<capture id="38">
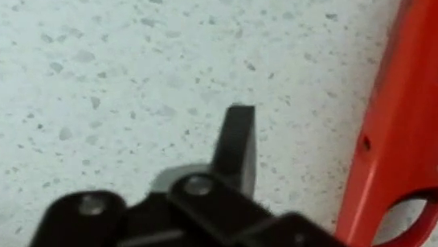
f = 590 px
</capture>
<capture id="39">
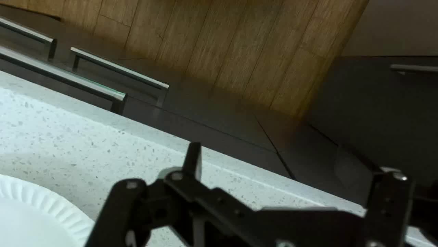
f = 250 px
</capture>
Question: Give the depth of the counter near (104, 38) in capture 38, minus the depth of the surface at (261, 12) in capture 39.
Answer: -870 millimetres

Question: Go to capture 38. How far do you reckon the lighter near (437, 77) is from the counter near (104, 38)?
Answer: approximately 115 millimetres

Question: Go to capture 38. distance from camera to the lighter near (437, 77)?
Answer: approximately 187 millimetres

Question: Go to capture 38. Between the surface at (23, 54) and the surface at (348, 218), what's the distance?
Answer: approximately 131 millimetres

